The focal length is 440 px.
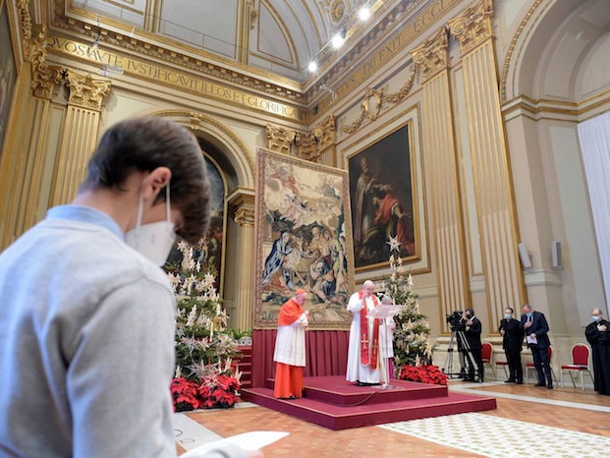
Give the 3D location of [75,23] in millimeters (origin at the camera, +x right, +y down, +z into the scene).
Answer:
(-6393, -5725, 12238)

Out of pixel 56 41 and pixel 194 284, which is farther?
pixel 56 41

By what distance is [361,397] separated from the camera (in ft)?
18.5

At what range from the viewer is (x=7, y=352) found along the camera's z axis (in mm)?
616

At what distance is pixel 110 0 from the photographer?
13617mm

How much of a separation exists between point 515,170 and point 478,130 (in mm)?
1312

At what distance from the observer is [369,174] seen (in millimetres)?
12911

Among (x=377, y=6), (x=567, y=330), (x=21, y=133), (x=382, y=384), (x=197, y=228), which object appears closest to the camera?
(x=197, y=228)

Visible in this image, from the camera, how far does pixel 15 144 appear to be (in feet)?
32.2

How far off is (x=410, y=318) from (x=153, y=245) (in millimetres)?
7648

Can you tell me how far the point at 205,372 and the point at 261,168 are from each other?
4.18m

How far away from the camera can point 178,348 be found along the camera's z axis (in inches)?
248

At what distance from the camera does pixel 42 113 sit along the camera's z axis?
1157 centimetres

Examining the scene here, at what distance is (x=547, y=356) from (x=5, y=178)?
35.8ft

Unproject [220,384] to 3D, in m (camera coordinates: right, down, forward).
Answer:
(-1.20, 2.22, 6.25)

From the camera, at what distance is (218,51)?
1527cm

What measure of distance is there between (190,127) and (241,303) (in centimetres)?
579

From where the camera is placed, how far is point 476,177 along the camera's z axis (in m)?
9.63

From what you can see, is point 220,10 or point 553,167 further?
point 220,10

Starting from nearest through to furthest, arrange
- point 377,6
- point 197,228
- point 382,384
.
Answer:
point 197,228 < point 382,384 < point 377,6

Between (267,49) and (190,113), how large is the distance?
444cm

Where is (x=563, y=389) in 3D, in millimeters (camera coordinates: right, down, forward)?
(4337, 2696, 7300)

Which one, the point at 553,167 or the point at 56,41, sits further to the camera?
the point at 56,41
